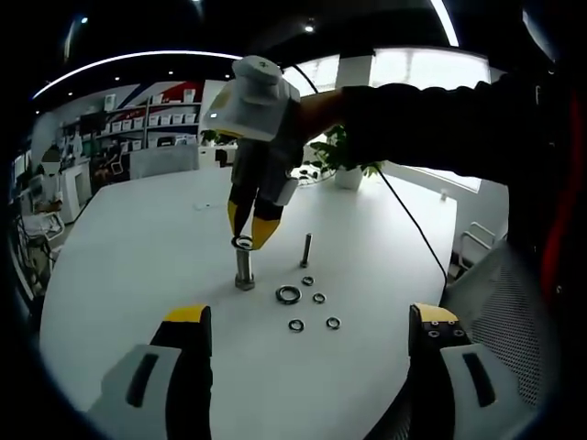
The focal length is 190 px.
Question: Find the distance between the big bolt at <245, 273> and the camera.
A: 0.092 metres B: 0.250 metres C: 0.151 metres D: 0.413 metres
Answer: B

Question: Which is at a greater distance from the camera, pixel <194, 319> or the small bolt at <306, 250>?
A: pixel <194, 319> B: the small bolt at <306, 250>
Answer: B

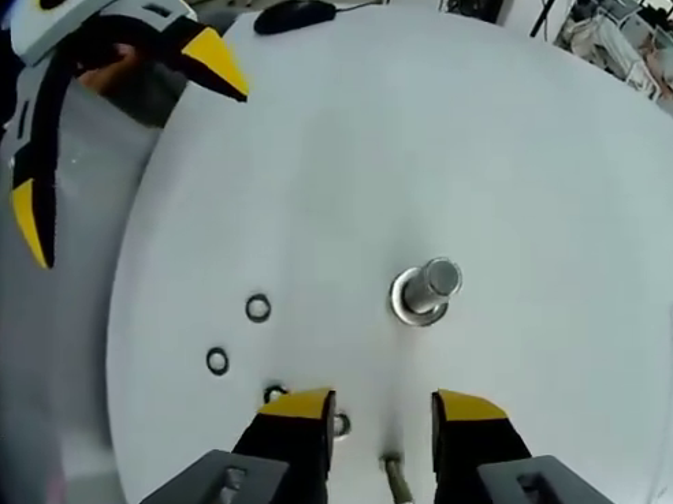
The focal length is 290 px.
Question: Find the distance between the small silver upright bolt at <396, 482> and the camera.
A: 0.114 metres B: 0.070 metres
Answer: A

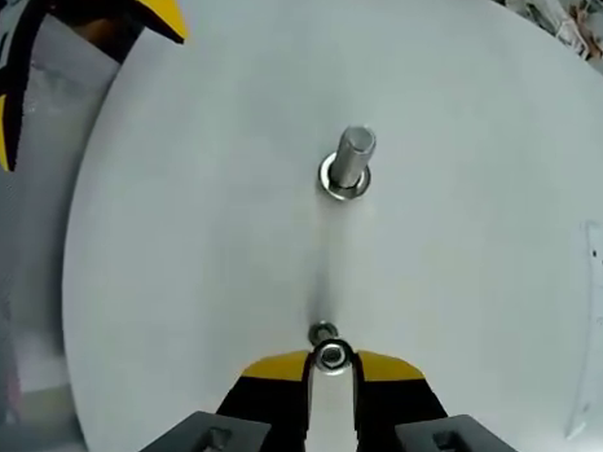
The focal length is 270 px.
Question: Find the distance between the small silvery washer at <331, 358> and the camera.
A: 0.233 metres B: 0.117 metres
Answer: B

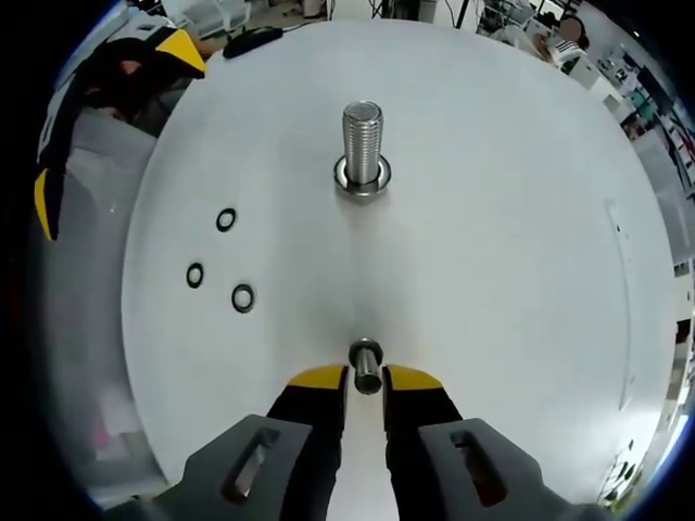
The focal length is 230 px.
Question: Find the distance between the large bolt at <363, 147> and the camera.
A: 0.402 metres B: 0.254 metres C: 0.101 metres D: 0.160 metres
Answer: C

